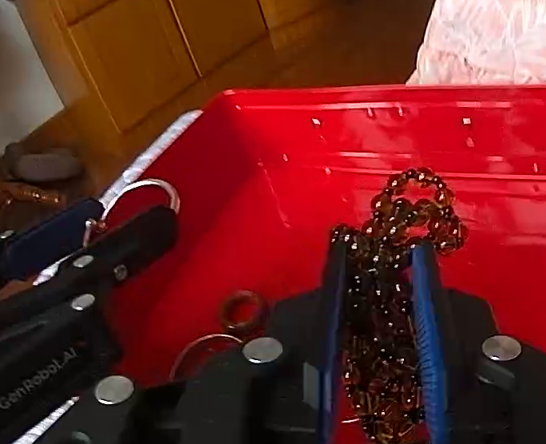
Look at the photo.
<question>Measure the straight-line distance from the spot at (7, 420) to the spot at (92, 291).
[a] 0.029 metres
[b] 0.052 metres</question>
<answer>b</answer>
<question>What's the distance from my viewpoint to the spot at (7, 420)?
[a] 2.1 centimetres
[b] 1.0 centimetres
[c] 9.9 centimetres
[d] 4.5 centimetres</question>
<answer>c</answer>
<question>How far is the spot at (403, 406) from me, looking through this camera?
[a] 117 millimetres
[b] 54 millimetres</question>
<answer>a</answer>
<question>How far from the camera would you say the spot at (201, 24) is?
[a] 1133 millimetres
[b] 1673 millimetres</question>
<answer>b</answer>
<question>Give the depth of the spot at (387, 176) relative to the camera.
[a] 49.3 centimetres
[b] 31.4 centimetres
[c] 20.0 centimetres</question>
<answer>b</answer>
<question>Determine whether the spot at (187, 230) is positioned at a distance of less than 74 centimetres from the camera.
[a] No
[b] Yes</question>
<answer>b</answer>
